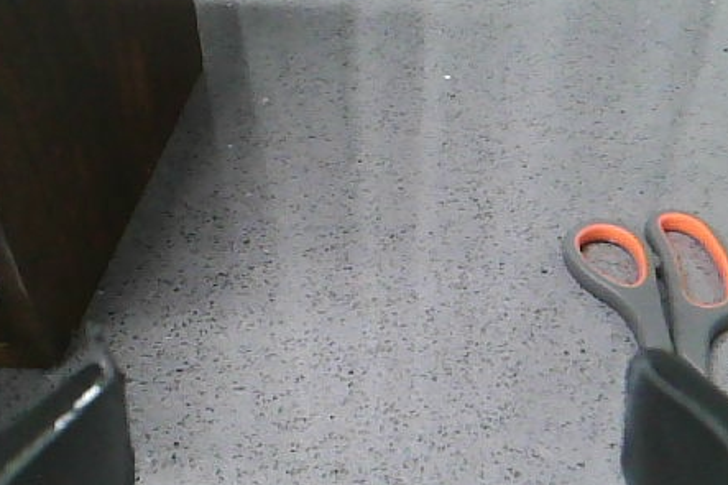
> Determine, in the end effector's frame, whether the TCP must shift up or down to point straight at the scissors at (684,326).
down
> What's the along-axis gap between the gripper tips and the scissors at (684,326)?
20.4 cm
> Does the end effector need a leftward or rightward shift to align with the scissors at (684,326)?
right
